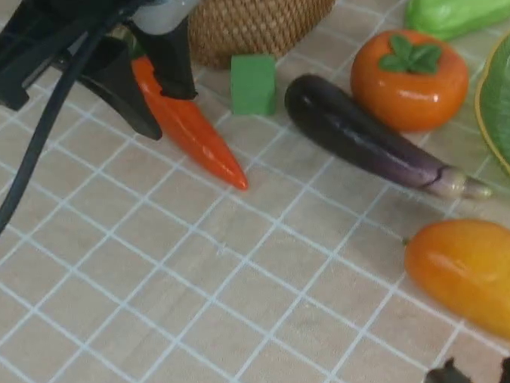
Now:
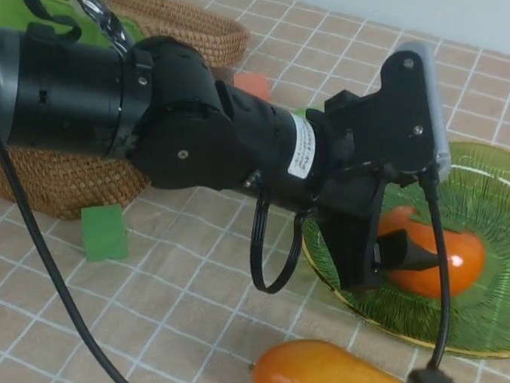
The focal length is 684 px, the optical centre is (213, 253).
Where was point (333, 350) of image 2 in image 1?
[504, 234]
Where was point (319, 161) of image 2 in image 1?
moved
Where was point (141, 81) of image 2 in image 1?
moved
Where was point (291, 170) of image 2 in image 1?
moved
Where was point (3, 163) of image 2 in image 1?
moved
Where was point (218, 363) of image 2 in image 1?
[365, 235]
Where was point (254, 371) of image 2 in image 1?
[407, 246]
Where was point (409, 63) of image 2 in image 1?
moved
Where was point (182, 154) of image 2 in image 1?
moved
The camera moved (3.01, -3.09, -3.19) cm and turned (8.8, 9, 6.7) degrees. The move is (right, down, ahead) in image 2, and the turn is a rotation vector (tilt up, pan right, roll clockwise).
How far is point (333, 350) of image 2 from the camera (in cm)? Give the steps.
In image 1: (504, 234)
Lens distortion: small
With the camera's turn undone = (504, 234) rotated by (-8.8, -9, -6.7) degrees = (387, 311)
Disparity in x = 387 - 333 = 54 px
Pixels from centre = 387 - 213 = 174 px
Depth = (focal length × move right - pixels from centre × move ahead) / disparity = (684 × 3.01 - 174 × (-3.19)) / 54 = (2058.84 - (-555.06)) / 54 = 2613.9 / 54 = 48.4 cm
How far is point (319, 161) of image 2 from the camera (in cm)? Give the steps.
In image 1: it moved, so can't triangulate
Depth by eye ≈ 40.7 cm
